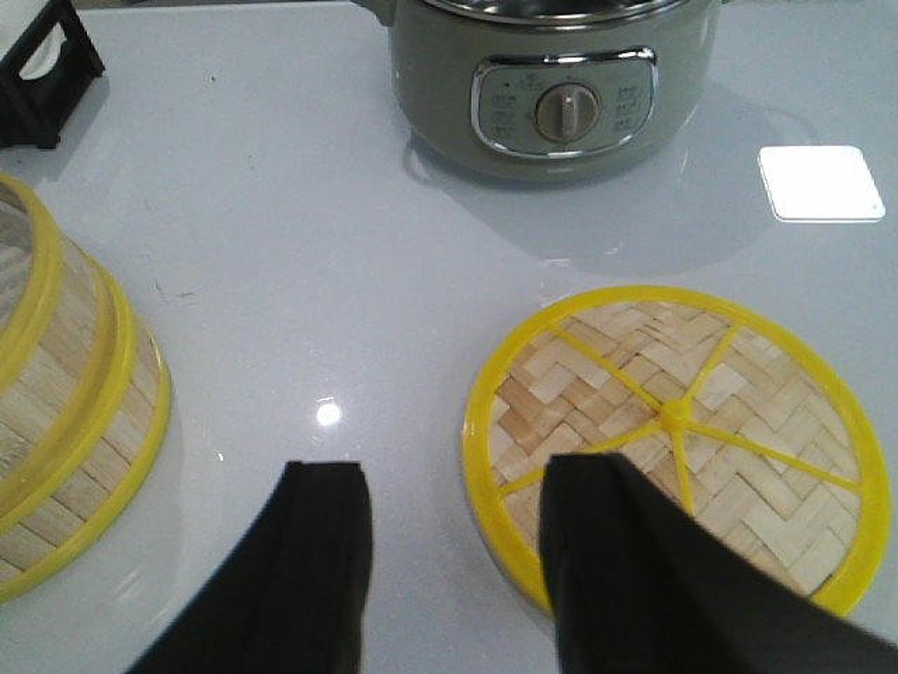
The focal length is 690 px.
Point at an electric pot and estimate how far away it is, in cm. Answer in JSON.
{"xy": [531, 90], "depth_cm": 44.2}
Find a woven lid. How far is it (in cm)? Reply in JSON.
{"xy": [671, 378], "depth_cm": 38.3}
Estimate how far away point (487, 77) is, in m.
0.45
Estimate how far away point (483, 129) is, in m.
0.47
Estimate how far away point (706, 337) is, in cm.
40.7
